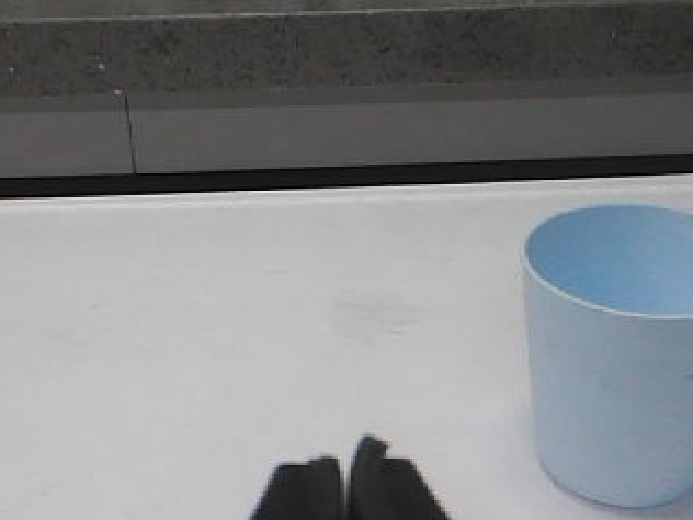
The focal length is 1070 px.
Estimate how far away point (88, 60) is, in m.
0.534
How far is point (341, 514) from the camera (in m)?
0.115
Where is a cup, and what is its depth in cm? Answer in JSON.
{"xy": [641, 356], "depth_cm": 32.2}
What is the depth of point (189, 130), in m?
0.563
